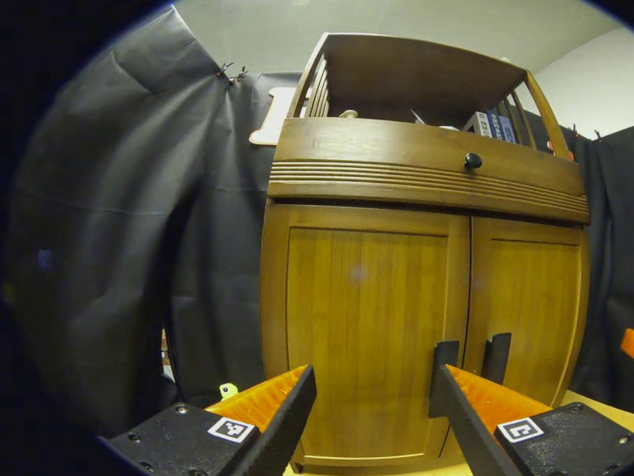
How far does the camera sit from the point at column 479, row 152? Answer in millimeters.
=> From the viewpoint of this photo, the point at column 479, row 152 is 300 mm away.
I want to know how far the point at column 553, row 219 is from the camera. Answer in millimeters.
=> The camera depth at the point at column 553, row 219 is 272 mm.
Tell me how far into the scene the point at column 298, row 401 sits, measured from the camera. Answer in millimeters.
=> The point at column 298, row 401 lies at roughly 108 mm from the camera.
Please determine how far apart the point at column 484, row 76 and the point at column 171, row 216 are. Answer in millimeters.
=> The 3D distance between the point at column 484, row 76 and the point at column 171, row 216 comes to 930 mm.
